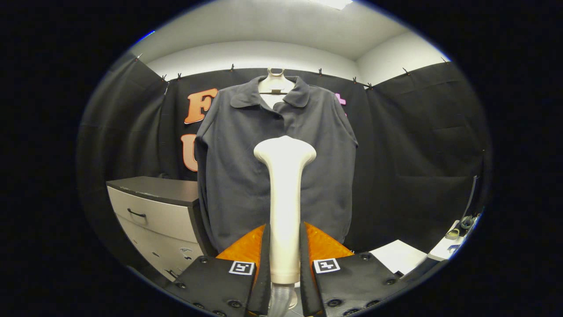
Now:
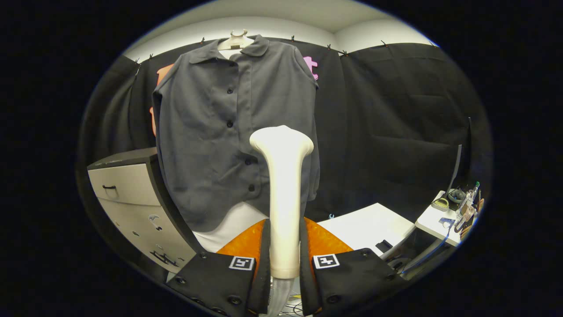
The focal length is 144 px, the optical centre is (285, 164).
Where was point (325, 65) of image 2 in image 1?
[352, 102]
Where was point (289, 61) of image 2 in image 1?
[330, 114]
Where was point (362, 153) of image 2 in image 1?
[388, 193]
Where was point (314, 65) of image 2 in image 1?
[343, 103]
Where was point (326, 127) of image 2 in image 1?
[355, 168]
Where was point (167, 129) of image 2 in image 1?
[214, 182]
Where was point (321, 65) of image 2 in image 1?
[349, 103]
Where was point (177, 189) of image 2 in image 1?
[221, 235]
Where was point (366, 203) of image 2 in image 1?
[388, 241]
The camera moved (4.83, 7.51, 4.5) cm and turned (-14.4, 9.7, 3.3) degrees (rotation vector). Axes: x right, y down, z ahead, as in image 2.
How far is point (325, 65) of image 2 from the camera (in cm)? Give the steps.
Same point in image 1: (352, 102)
Lens distortion: too large to triangulate
Depth ~ 99.4 cm
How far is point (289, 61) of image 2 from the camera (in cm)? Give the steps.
Same point in image 1: (330, 114)
Lens distortion: too large to triangulate
Depth ~ 32.0 cm
